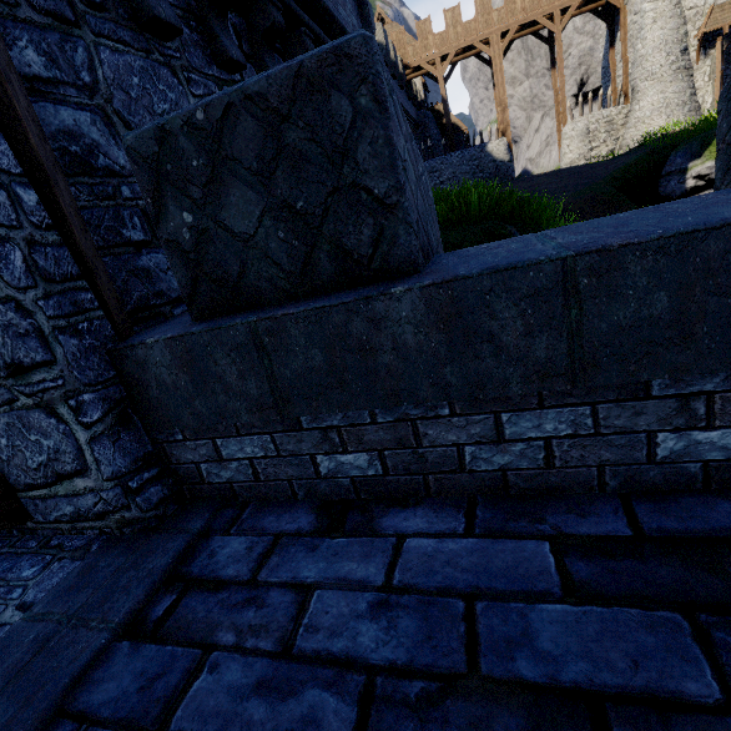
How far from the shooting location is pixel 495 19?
2782 cm

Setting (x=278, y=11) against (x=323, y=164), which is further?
(x=278, y=11)

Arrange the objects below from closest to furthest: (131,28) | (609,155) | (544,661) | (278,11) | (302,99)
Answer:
1. (544,661)
2. (302,99)
3. (131,28)
4. (278,11)
5. (609,155)

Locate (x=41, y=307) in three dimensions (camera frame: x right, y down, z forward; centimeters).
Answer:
(-155, -28, 189)

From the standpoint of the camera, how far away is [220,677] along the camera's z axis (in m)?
1.37

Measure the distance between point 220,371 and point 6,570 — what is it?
1721 millimetres

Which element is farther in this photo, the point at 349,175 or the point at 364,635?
the point at 349,175

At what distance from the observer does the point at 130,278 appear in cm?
263

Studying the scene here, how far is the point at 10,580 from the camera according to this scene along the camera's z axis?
213 centimetres

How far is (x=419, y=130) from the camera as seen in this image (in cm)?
3850

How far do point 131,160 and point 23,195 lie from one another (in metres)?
0.52

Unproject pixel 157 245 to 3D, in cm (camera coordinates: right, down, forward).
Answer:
(-152, -88, 289)

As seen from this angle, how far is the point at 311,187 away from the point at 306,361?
80 centimetres

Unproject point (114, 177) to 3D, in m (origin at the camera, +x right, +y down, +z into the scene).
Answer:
(-1.66, -1.24, 2.62)

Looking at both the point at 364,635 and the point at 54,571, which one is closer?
the point at 364,635

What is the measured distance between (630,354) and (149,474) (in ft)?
8.20

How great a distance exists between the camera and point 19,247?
184 centimetres

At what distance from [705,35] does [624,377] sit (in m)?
34.6

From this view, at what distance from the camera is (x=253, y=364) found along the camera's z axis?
6.42 ft

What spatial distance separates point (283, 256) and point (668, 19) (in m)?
34.0

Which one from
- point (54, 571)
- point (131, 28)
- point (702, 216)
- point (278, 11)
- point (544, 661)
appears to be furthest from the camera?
point (278, 11)

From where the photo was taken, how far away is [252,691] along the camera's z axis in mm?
1305

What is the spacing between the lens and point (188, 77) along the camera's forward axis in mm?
3480
